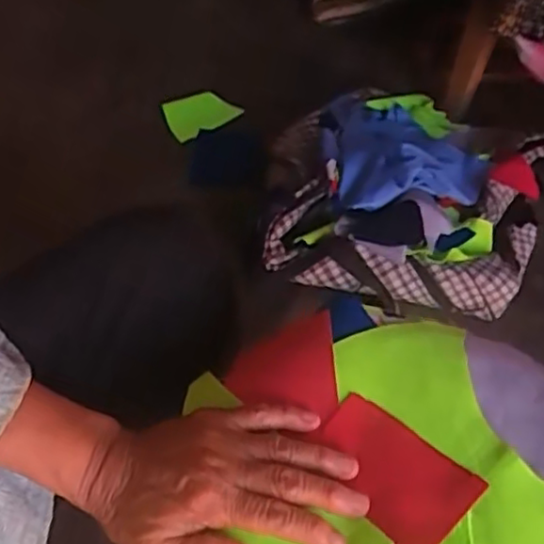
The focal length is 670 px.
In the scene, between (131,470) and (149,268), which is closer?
(131,470)

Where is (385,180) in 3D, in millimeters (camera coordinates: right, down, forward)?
(161, -130, 957)

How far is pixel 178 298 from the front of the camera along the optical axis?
1149mm

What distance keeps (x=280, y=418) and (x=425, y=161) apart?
0.68 metres

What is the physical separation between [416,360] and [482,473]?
85 mm

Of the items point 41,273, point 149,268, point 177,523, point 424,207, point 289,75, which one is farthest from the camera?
point 289,75

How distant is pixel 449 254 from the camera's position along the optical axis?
95.1 cm

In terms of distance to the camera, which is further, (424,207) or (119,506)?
(424,207)

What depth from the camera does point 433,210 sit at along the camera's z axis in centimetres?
95.0

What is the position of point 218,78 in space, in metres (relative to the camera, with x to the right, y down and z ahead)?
(-0.122, -0.444, 1.567)

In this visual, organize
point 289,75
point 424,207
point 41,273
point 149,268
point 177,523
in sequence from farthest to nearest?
1. point 289,75
2. point 41,273
3. point 149,268
4. point 424,207
5. point 177,523

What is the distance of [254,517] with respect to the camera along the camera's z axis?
0.37 m

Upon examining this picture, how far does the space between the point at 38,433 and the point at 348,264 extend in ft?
2.03

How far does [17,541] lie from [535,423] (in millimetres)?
331

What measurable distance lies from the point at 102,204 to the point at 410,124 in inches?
22.33

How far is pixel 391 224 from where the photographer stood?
0.94m

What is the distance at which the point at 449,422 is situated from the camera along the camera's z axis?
41.9 cm

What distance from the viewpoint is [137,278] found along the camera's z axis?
3.843 ft

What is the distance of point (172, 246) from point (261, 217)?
0.656 feet

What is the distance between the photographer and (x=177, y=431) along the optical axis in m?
0.41

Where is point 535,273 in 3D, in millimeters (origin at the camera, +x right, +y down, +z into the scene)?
(397, 2, 1010)

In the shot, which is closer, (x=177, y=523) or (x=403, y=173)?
(x=177, y=523)

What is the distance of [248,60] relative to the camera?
148.5 cm
